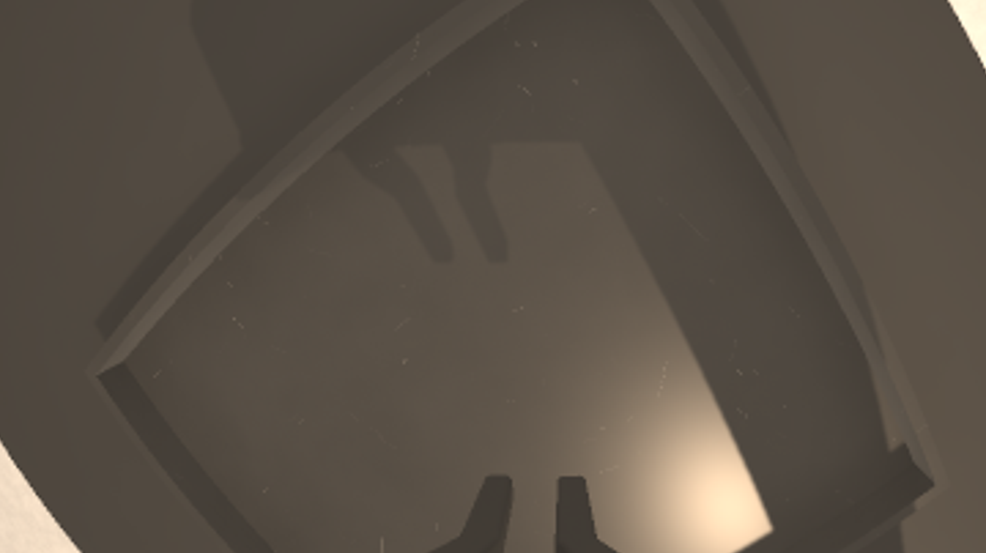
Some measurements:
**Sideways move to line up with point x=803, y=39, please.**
Maybe 0.098 m right.

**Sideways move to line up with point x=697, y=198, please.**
Maybe 0.056 m right.

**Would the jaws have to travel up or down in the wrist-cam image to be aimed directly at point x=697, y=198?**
Needs to go up.

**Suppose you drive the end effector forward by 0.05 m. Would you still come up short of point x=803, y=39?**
yes

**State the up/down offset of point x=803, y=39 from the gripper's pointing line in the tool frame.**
0.141 m up relative to the gripper axis.

